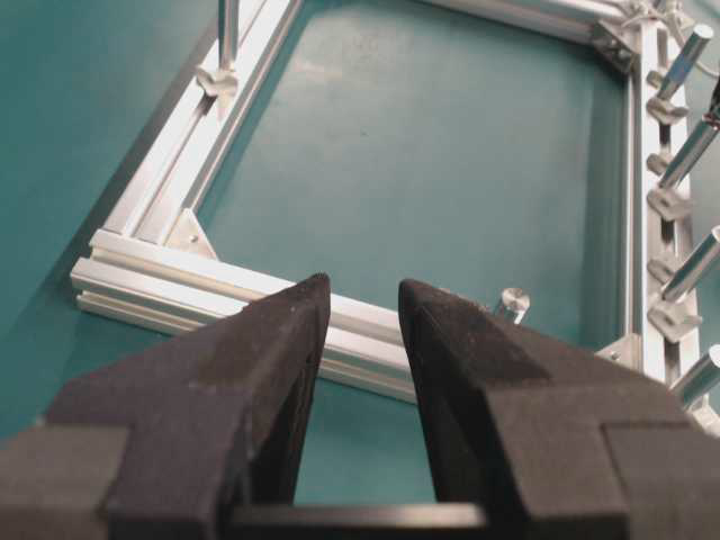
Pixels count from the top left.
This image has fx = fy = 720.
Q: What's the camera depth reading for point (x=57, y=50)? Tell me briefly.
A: The depth is 18.2 inches.
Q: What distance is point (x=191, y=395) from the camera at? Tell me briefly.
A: 3.1 inches or so.
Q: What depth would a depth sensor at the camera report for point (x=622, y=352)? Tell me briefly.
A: Depth: 13.8 inches.
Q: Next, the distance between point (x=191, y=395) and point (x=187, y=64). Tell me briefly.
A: Somewhere around 16.8 inches.
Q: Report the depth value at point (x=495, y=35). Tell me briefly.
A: 21.0 inches from the camera.
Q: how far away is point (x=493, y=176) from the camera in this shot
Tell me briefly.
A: 17.5 inches, roughly.
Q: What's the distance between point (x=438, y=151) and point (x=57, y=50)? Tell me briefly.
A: Just about 10.0 inches.
